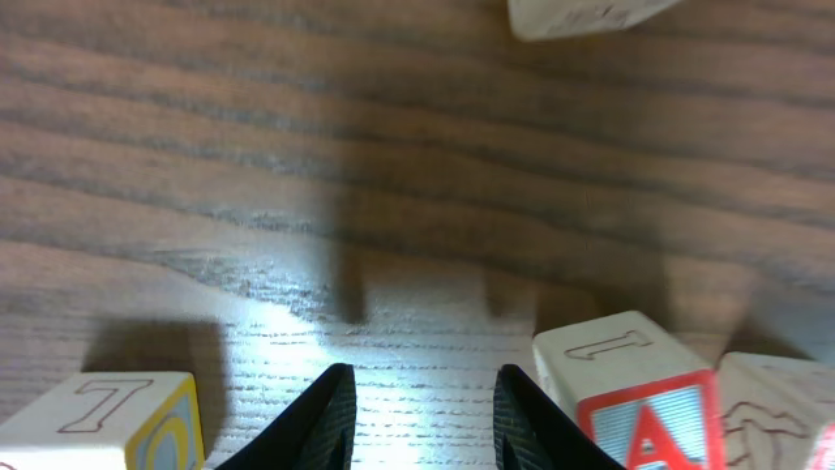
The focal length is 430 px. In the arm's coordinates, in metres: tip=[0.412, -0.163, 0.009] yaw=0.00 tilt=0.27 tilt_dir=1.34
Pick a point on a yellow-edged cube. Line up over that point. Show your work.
Yellow-edged cube: at (105, 419)
Where the gripper would land: (412, 349)
Offset right in the image ≈ -0.068 m
Offset up in the image ≈ -0.006 m
Image right, in the arm's axes = (cos(yaw), sin(yaw)) = (cos(0.00), sin(0.00)) = (1.000, 0.000)
Image up, in the arm's axes = (-sin(yaw), cos(yaw)) = (0.000, 1.000)
Move = offset right × image right + offset up × image up = -0.068 × (1.000, 0.000) + (-0.006) × (0.000, 1.000) = (-0.068, -0.006) m
Target = tip + move = (0.412, -0.163) + (-0.068, -0.006) = (0.344, -0.169) m
Distance to move = √((-0.068)² + (-0.006)²) = 0.068 m
Already lined up (within 0.02 m)? 0.068 ≥ 0.02, so no
